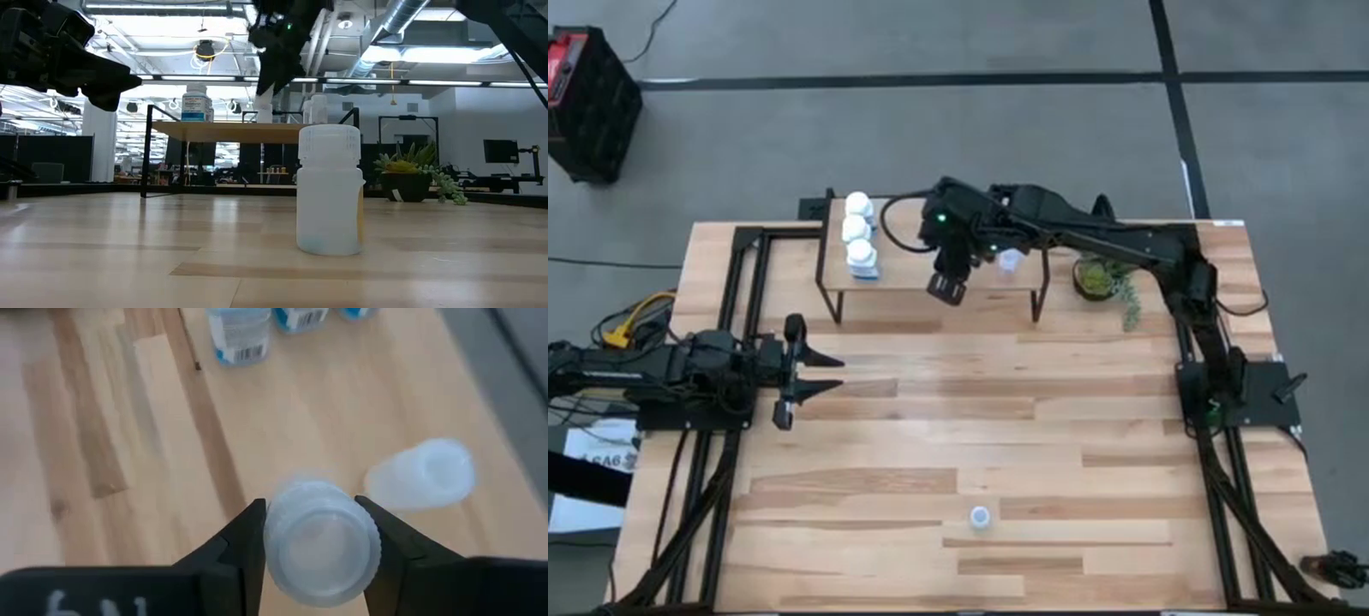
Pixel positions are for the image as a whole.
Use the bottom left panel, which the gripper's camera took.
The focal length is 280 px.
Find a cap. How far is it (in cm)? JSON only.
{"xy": [272, 532], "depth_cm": 8.0}
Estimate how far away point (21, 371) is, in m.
0.336
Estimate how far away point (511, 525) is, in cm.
18.9
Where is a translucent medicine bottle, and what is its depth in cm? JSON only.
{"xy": [321, 539], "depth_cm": 7.9}
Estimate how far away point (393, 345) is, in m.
0.216
